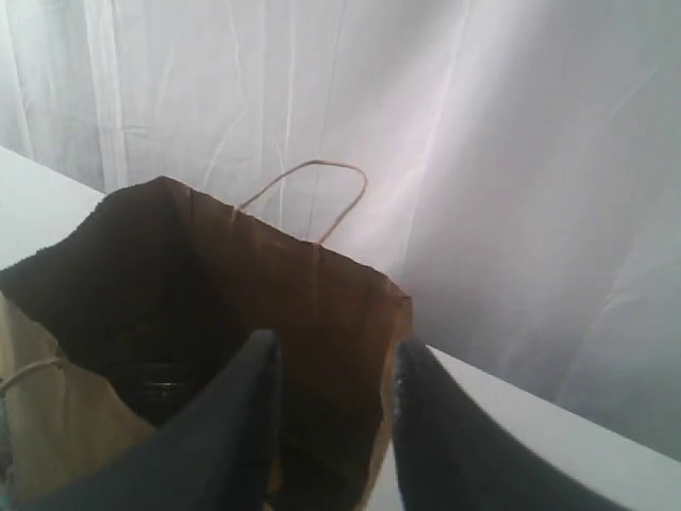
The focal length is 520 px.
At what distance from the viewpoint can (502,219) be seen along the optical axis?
0.599 meters

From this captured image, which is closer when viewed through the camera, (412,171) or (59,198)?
(412,171)

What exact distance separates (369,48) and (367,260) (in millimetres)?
279

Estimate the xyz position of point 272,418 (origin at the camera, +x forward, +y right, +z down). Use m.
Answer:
(0.106, -0.013, 0.038)

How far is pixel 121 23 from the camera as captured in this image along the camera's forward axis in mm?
770

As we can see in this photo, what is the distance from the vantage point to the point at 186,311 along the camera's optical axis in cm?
40.9

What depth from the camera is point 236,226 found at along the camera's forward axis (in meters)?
0.347

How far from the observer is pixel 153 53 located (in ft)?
2.502

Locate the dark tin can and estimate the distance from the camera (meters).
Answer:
(161,381), 0.376 meters

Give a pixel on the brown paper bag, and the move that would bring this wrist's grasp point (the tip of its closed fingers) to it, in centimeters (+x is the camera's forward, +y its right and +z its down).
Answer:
(319, 309), offset (22.5, -1.2, 1.9)

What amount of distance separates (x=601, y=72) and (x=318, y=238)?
41.3cm

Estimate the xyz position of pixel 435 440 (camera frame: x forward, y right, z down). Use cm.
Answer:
(7.8, 1.4, 3.1)

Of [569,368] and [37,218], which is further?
[37,218]

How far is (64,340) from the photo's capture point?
31.6 cm

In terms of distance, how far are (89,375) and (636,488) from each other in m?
0.524

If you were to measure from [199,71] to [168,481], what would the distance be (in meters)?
0.738

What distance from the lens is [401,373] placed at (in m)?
0.103

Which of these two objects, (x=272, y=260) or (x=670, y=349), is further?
(x=670, y=349)

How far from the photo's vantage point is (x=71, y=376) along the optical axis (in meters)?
0.221
